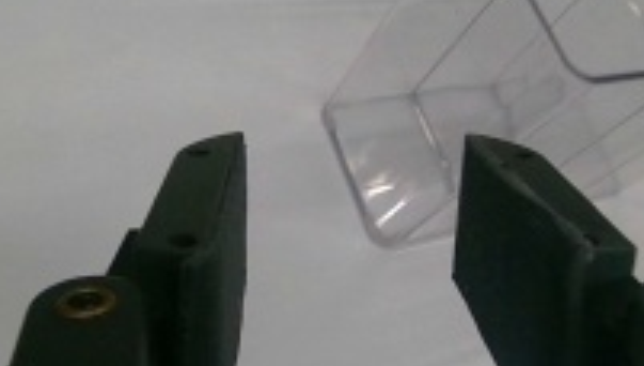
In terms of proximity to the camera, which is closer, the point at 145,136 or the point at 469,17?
the point at 469,17

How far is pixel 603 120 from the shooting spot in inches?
7.23

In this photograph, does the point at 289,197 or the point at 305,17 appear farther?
the point at 305,17

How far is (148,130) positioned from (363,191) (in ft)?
0.249

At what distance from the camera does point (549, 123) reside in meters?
0.172

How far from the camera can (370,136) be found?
0.772 ft

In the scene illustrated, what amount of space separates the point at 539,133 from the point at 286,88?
0.344 ft

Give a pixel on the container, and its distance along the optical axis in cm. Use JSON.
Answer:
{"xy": [571, 75], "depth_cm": 15.5}

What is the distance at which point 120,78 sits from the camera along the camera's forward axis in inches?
9.02

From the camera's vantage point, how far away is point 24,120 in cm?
21.0

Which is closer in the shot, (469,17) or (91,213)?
(469,17)

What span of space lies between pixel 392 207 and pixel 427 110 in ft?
0.157

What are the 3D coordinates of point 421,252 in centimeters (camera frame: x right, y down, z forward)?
(3.4, 2.4, 24.2)

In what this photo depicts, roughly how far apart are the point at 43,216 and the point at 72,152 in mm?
23

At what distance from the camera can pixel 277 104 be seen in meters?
0.248

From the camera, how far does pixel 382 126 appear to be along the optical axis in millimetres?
227

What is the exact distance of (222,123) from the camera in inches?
9.31

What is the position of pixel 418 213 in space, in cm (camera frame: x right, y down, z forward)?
(3.2, 1.0, 23.4)
